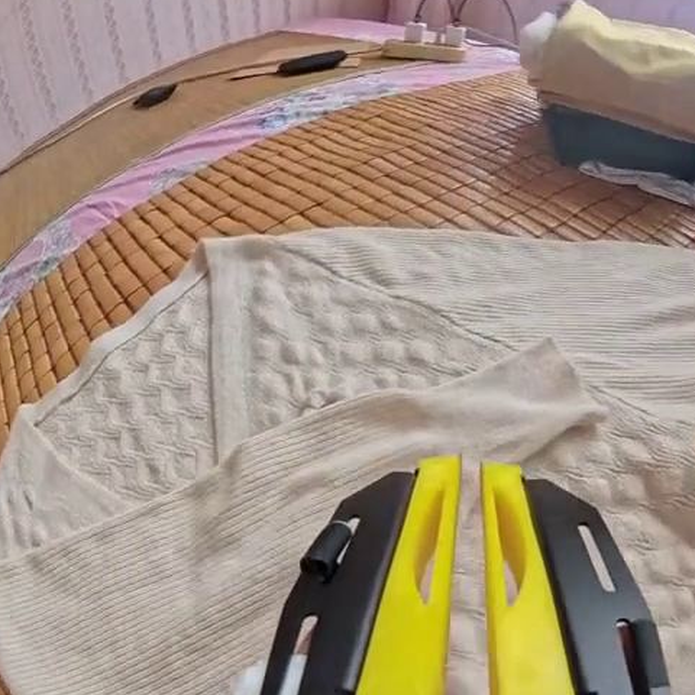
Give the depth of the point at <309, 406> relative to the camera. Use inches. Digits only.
11.9

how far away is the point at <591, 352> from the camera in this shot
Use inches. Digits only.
11.4

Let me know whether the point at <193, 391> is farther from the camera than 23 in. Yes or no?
No.

